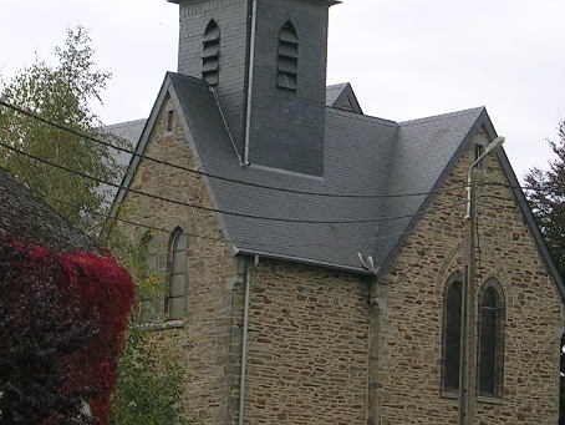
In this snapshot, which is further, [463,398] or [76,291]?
[463,398]

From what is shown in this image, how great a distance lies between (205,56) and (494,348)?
31.6 feet

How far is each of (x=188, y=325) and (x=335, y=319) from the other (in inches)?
126

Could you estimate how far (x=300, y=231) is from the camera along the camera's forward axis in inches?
1407

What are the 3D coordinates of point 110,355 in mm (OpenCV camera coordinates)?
(-2385, 1983, 22638)

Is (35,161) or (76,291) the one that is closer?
(76,291)

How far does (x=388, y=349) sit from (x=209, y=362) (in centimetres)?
433

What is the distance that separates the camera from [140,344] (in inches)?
1161

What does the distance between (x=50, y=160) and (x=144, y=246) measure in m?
2.95

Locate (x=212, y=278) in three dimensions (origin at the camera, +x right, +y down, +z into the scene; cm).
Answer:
(-149, 140, 3469)

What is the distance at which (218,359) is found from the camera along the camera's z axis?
34093 mm

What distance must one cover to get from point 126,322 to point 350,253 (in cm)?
1310

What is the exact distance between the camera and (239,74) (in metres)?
36.7

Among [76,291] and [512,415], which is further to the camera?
[512,415]

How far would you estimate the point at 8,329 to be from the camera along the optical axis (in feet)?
58.2

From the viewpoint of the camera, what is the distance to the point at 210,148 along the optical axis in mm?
35745

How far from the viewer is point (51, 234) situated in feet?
76.0

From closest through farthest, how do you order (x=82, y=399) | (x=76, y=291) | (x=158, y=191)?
(x=82, y=399) → (x=76, y=291) → (x=158, y=191)

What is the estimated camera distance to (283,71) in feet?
122

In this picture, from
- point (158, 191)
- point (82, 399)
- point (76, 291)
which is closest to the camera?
point (82, 399)

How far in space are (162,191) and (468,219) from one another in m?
8.17

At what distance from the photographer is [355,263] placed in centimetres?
3594

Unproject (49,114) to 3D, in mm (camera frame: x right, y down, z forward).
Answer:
(-4895, -2065, 34345)
